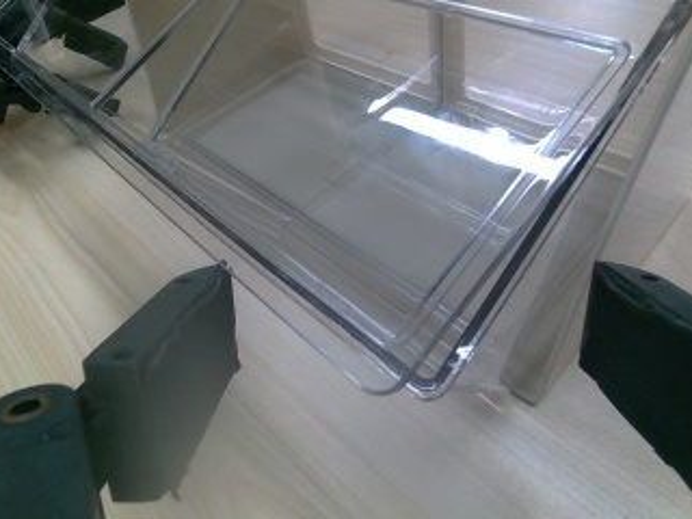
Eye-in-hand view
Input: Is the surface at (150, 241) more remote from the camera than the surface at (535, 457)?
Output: Yes
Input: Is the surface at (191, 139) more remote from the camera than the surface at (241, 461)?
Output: Yes
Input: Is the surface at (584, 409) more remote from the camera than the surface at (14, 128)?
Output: No
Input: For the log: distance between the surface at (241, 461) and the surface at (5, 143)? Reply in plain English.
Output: From the surface at (241, 461) to the surface at (5, 143) it is 317 millimeters.
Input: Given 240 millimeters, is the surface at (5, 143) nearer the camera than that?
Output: No
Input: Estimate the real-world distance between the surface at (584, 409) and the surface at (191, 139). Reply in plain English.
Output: The distance of the surface at (584, 409) from the surface at (191, 139) is about 266 millimeters.
